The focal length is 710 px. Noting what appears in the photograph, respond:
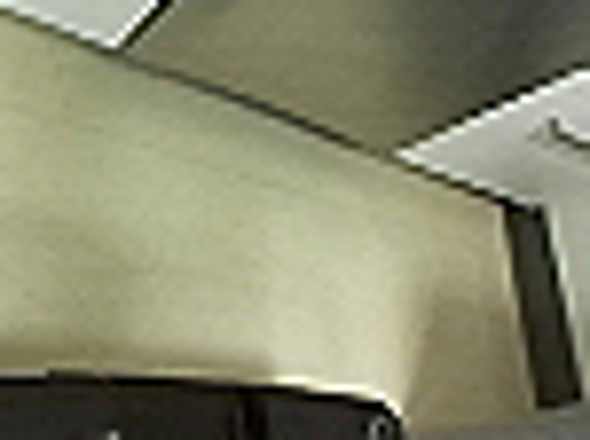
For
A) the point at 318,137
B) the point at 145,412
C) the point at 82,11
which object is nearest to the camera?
the point at 145,412

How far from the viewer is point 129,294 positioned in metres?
1.093

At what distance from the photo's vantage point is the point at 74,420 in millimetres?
694

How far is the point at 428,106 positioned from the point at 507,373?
683 millimetres

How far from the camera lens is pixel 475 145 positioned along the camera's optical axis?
1.480m

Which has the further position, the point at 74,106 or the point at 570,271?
the point at 570,271

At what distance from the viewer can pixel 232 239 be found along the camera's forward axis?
1.255 m

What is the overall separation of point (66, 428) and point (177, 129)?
663mm

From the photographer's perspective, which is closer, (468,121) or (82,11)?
(82,11)

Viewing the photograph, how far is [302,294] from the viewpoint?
132.8 centimetres

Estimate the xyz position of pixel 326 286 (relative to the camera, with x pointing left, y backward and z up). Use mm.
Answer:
(-55, -1374, -124)

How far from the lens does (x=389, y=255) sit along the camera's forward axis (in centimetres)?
151.8

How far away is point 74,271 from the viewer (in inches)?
40.95

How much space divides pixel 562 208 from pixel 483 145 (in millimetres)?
372

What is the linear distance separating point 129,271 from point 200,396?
310 millimetres

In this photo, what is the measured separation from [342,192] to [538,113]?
395 millimetres

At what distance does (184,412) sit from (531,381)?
1095mm

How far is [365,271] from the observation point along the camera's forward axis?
4.782 feet

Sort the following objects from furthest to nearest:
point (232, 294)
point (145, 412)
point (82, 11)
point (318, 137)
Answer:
1. point (318, 137)
2. point (232, 294)
3. point (82, 11)
4. point (145, 412)

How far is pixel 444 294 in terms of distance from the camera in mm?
1596

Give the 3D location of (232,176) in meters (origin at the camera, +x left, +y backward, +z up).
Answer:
(0.116, -1.293, 0.079)

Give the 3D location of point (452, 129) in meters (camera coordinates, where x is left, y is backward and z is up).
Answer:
(-0.296, -1.402, 0.176)

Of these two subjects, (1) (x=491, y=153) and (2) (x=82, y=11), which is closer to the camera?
(2) (x=82, y=11)
